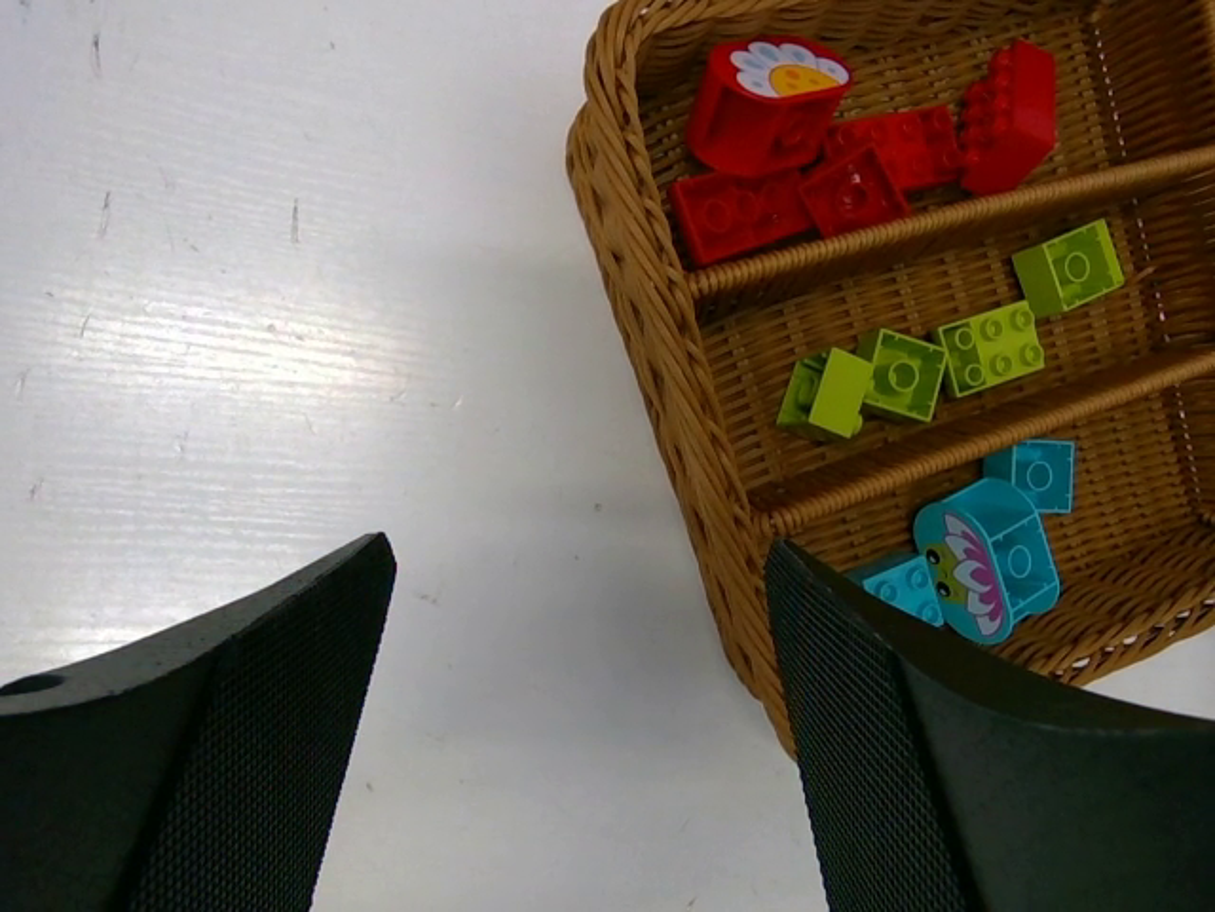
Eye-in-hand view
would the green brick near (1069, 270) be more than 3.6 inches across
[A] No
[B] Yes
[A]

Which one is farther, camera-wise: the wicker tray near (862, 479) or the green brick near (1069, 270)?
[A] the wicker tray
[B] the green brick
[B]

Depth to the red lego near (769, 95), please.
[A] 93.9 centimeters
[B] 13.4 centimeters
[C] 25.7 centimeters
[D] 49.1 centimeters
[C]

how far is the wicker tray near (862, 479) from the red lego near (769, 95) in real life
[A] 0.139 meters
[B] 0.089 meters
[A]

